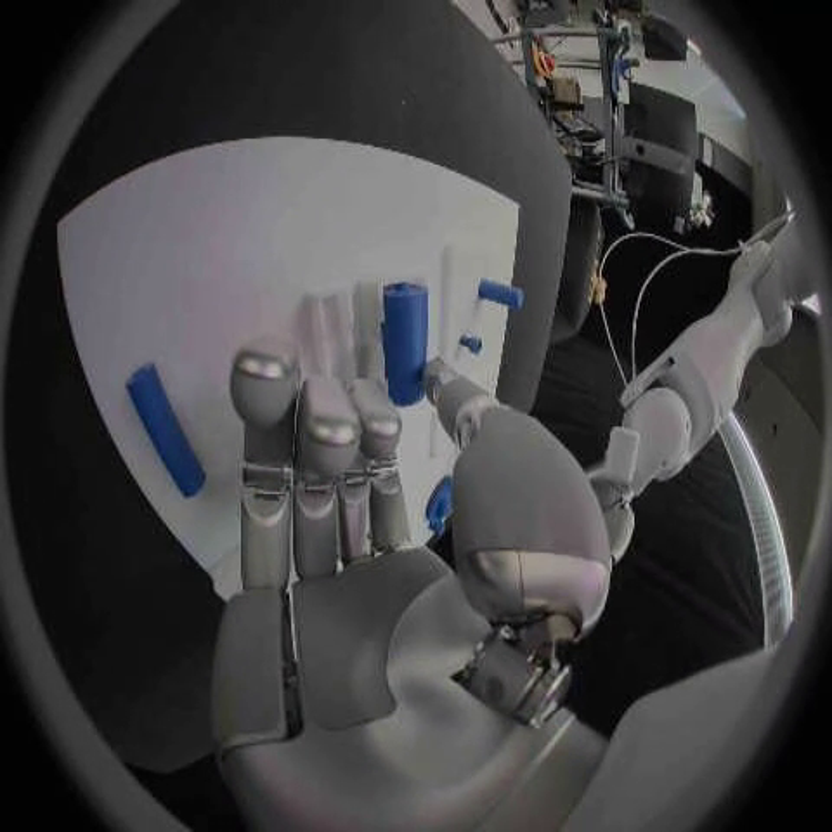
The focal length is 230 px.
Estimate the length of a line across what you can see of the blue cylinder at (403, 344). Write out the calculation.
Actual size ≈ 2.4 cm
Opposite edges: (383, 344), (425, 344)
Size in pixels = 425 − 383 = 42 px
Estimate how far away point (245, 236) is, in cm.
7.3
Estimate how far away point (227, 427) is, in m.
0.094
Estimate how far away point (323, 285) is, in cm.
10.7
